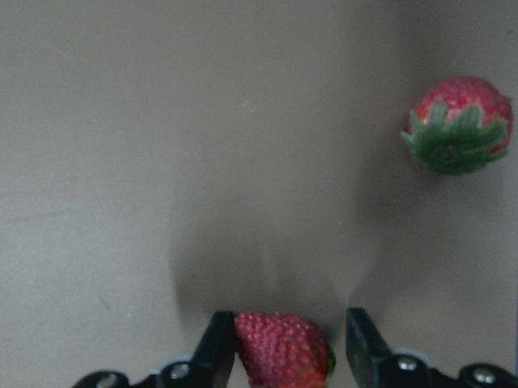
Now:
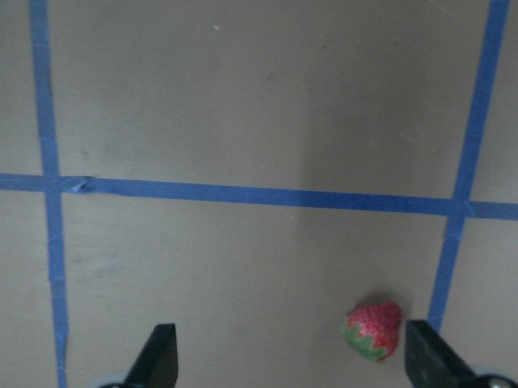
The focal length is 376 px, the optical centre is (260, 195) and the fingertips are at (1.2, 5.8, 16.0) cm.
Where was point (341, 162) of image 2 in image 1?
out of view
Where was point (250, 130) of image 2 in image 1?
out of view
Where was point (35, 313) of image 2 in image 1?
out of view
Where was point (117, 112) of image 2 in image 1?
out of view
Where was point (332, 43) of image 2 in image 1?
out of view
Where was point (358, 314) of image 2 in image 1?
[433, 94]
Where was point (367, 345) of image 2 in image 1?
[473, 122]
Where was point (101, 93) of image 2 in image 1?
out of view
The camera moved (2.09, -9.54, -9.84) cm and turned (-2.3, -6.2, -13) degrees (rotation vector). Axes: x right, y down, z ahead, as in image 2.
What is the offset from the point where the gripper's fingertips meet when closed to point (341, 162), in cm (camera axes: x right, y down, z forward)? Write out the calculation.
In image 1: out of view, so can't triangulate
Estimated depth ≈ 21.1 cm
Right of the camera = (x - centre x) · depth / focal length = (341 - 260) · 21.1 / 376 = 4.5 cm
Down from the camera = (y - centre y) · depth / focal length = (162 - 195) · 21.1 / 376 = -1.9 cm
Offset = (right, down, depth) - fingertips = (4.5, -1.9, 21.1) - (1.2, 5.8, 16.0) = (3.3, -7.7, 5.1) cm
Would closing now pinch that exact spot? no
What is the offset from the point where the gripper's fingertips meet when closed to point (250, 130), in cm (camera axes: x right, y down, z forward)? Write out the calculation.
In image 1: out of view, so can't triangulate
Estimated depth ≈ 20.8 cm
Right of the camera = (x - centre x) · depth / focal length = (250 - 260) · 20.8 / 376 = -0.6 cm
Down from the camera = (y - centre y) · depth / focal length = (130 - 195) · 20.8 / 376 = -3.6 cm
Offset = (right, down, depth) - fingertips = (-0.6, -3.6, 20.8) - (1.2, 5.8, 16.0) = (-1.8, -9.4, 4.8) cm
Would closing now pinch that exact spot? no
